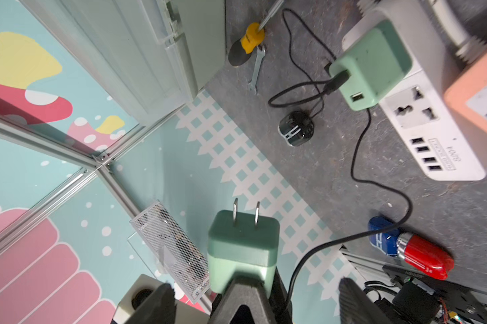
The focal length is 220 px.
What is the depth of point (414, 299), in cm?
41.8
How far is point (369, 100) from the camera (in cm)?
16.2
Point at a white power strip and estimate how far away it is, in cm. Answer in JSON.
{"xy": [456, 152], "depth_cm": 18.7}
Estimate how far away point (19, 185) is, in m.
0.59
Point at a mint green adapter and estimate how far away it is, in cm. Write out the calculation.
Pixel: (376, 60)
Edges: (352, 45), (392, 88)
Apparent span = √((392 − 352)² + (88 − 45)²) = 59 px
Physical span ≈ 4.1 cm
Depth = focal length × physical span / apparent span = 220 × 4.1 / 59 = 15.3 cm
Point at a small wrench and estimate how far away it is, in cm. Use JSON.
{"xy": [251, 84], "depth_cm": 45.6}
